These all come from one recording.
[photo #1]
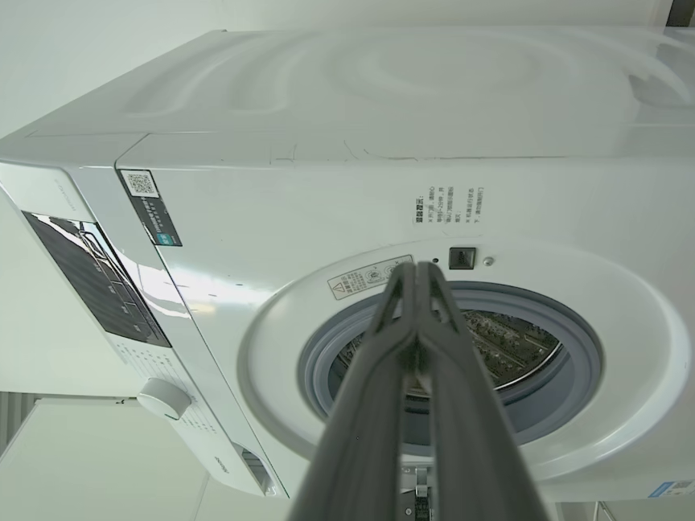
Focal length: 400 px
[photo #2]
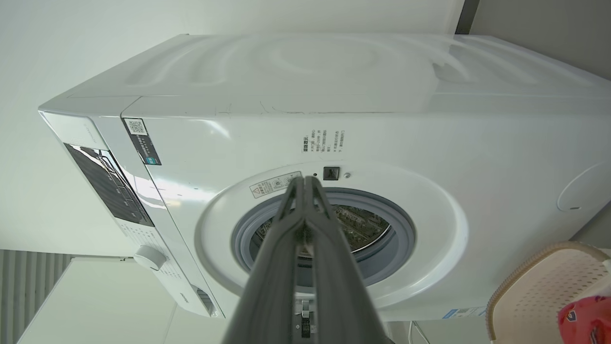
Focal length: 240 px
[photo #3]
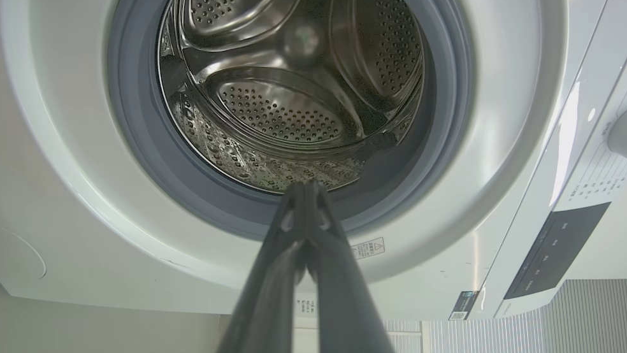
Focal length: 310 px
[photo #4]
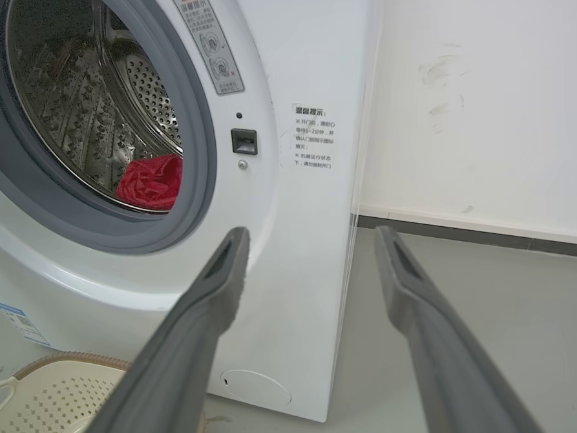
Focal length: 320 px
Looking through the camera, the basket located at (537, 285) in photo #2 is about 0.41 metres away.
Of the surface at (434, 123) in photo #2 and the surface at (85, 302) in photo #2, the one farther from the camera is the surface at (85, 302) in photo #2.
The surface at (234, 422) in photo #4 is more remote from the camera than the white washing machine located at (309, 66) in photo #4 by 0.31 metres.
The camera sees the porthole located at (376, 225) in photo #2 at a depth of 0.61 metres.
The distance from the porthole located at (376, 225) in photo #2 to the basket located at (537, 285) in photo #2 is 0.31 metres.
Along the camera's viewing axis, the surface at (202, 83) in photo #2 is 0.32 metres out.
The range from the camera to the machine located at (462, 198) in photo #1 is 0.26 metres.
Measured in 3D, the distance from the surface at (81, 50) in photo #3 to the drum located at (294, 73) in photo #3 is 0.42 metres.
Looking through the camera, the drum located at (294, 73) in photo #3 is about 0.65 metres away.
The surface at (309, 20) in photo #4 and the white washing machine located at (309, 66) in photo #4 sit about 0.03 metres from each other.
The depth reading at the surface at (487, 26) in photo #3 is 0.26 metres.
